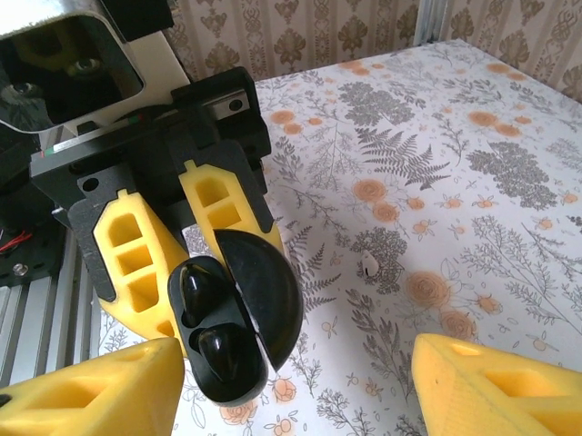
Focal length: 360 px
### Using the camera on the wrist, should the hand be nudged up or down to point right at the black case located at x=196, y=363?
down

### State whether the black case located at x=196, y=363 appears left or right of the gripper.
left

